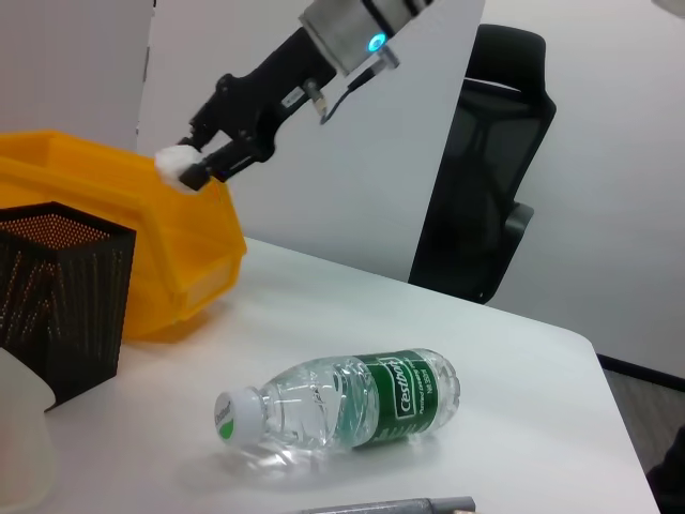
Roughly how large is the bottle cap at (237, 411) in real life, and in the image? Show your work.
Physical size ≈ 3.2 cm
Edge pixels: (234, 391), (244, 444)
Size in pixels = √((244 − 234)² + (444 − 391)²) = 54 px
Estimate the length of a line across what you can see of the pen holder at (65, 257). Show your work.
Physical size ≈ 13.0 cm
Edge pixels: (67, 208), (67, 399)
Size in pixels = 399 − 208 = 191 px
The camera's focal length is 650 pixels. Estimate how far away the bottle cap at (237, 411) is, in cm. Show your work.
Depth = focal length × physical size ÷ size in pixels = 650 × 3.2 ÷ 54 = 38.5 cm
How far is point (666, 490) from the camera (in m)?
1.42
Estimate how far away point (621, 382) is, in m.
2.65
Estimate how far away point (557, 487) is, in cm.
45.8
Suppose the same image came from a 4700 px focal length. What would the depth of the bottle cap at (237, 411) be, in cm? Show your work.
Depth = focal length × physical size ÷ size in pixels = 4700 × 3.2 ÷ 54 = 278.5 cm
